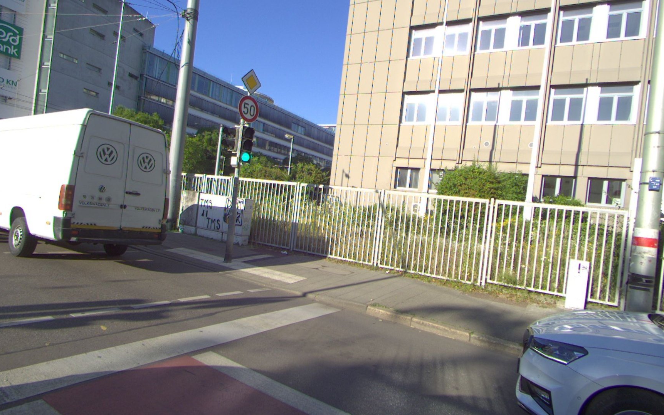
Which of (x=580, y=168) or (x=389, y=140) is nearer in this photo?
(x=580, y=168)

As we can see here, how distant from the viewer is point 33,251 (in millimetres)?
6593

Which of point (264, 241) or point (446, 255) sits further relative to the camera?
point (264, 241)

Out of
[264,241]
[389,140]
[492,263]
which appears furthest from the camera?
[389,140]

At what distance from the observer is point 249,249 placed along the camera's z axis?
10.7m

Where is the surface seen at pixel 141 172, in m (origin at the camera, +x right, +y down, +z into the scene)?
(-3.41, -0.60, 6.88)

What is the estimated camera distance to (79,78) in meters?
48.6

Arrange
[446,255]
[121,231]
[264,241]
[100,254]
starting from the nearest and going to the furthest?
[121,231] → [100,254] → [446,255] → [264,241]

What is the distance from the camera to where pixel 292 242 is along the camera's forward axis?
36.2ft

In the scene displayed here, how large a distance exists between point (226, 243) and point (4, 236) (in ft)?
16.4

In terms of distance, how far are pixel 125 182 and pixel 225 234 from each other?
5.24 meters

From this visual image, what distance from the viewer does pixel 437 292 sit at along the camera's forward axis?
769 centimetres

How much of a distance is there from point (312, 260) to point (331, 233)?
184 cm

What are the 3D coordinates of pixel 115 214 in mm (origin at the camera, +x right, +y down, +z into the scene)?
(-3669, 110, 6482)

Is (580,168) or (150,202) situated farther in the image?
(580,168)

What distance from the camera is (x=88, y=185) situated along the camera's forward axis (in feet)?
20.1

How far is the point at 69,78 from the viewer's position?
47.5 metres

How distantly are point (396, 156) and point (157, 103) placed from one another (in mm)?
46170

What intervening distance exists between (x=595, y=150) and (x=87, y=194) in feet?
81.4

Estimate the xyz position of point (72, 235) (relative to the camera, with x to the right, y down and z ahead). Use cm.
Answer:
(-402, 42, 594)

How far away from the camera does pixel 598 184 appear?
25.4 m

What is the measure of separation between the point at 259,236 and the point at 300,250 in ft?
5.03

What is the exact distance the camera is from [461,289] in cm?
822
